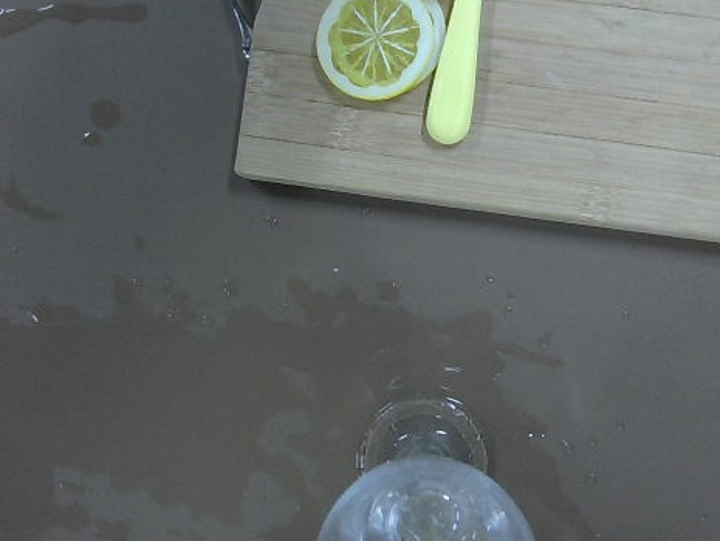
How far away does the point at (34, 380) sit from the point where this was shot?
40.1 cm
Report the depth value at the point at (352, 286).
38.5 cm
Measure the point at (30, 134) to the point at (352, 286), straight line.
19.5 cm
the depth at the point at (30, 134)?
40.1 cm
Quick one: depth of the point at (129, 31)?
39.6 cm
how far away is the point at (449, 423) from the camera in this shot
38.0 cm
